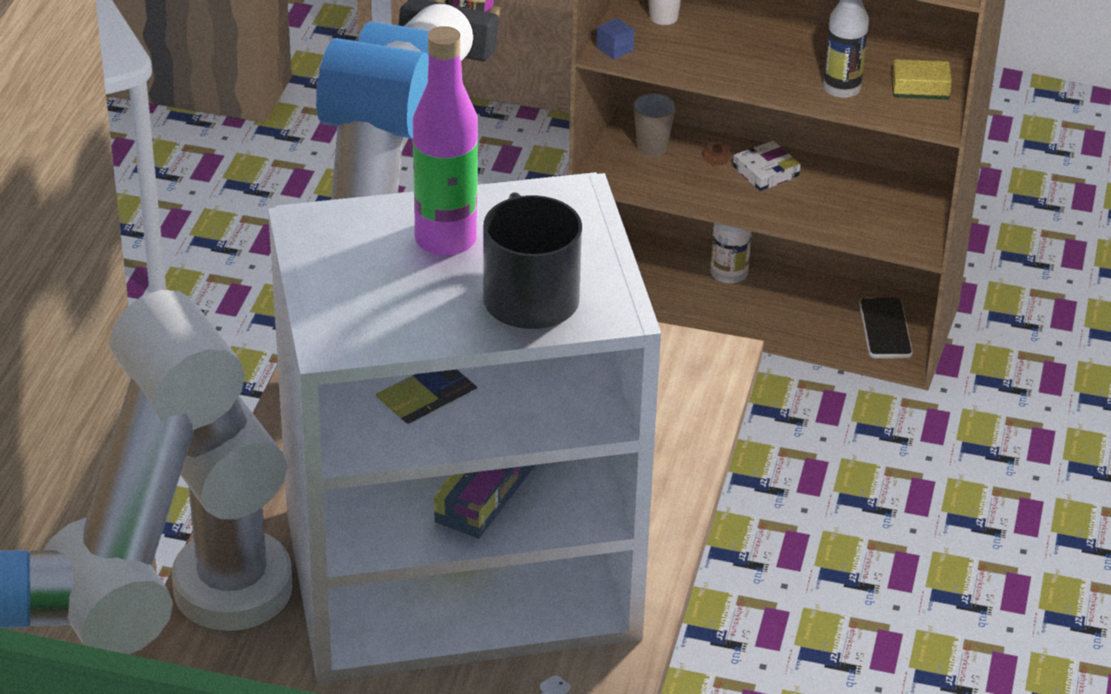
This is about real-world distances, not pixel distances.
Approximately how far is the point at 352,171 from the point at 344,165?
1.3 cm

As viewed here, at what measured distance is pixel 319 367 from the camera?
7.998 feet

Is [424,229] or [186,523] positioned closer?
[424,229]

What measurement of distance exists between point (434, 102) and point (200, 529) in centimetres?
52.9

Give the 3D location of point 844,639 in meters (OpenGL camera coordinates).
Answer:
(0.430, -0.435, -4.001)

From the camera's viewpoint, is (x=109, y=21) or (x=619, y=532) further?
(x=109, y=21)

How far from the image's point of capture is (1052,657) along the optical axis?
13.062 ft

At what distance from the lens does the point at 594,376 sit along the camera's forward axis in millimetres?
2637

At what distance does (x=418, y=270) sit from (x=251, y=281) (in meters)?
2.103

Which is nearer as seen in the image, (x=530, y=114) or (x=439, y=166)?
(x=439, y=166)

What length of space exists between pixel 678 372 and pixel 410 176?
1857 mm

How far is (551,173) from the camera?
15.957 ft

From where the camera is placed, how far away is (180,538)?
4135 mm

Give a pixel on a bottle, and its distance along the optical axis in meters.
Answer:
(445,153), 2.487 meters

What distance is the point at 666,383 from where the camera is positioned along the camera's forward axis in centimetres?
305.3

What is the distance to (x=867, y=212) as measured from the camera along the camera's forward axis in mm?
4379

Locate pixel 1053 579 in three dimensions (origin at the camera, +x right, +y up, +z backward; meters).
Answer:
(0.759, -0.354, -4.106)

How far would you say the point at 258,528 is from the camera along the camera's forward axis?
2.713 meters
